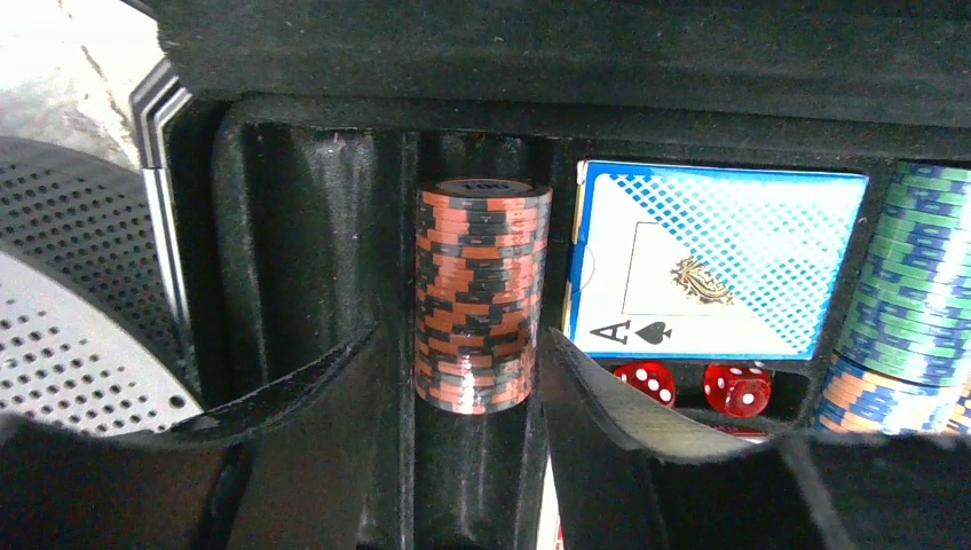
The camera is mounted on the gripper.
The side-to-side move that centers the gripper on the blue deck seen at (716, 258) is 0.080 metres right.
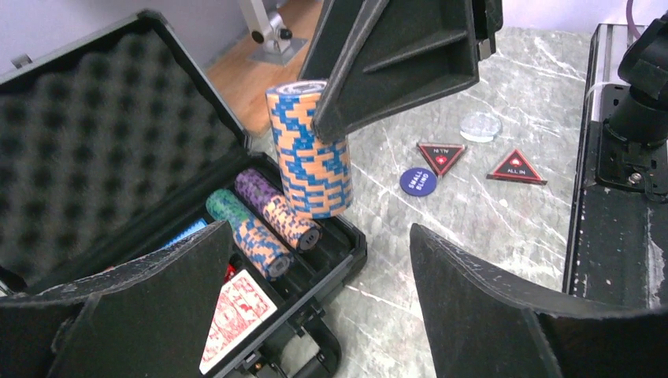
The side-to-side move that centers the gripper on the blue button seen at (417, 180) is 0.117 metres right.
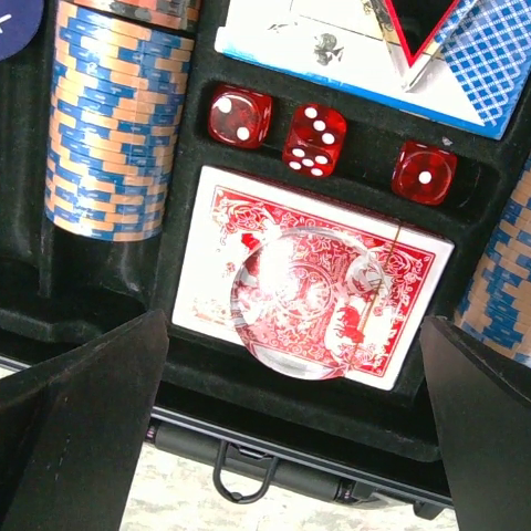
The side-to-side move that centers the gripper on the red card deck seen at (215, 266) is 0.030 metres left.
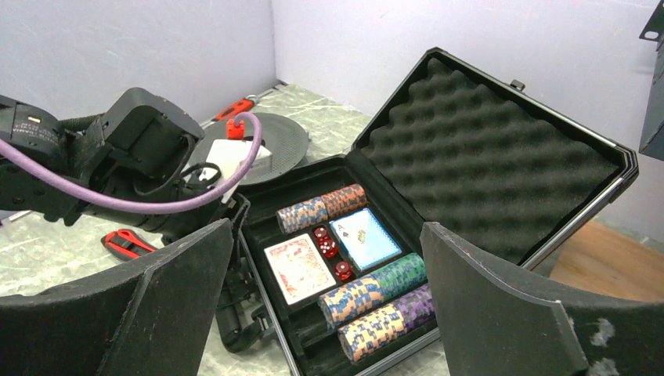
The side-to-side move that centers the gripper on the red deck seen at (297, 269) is 0.047 metres left.
